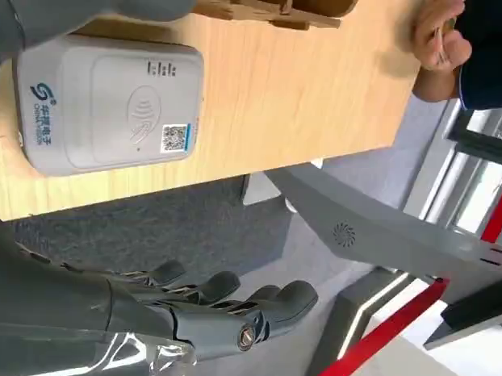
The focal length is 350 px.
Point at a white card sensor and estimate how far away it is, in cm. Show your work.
Location: (108, 102)
Edges: (17, 112), (201, 88)
Size in the image = sqrt((201 - 17)^2 + (112 - 88)^2) = 186 px
Physical size: about 13.0 cm
Depth = focal length * physical size / size in the image = 350 * 13.0 / 186 = 24.5 cm
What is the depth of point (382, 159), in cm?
252.5
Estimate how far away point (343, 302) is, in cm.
313.3
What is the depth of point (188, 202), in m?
1.412
